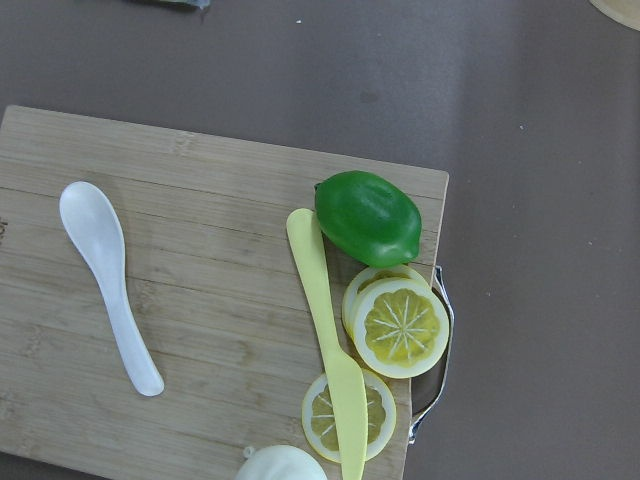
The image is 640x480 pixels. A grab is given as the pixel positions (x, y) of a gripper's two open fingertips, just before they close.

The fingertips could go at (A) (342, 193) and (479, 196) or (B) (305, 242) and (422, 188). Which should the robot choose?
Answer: B

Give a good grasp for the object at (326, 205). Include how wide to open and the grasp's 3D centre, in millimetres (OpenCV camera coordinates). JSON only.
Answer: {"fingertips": [[298, 221], [434, 227]], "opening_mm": 86, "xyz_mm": [28, -9, 294]}

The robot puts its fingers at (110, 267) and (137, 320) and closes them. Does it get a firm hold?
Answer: No

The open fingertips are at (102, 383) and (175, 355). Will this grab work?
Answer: No

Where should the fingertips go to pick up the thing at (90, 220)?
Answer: [[94, 300], [149, 275]]

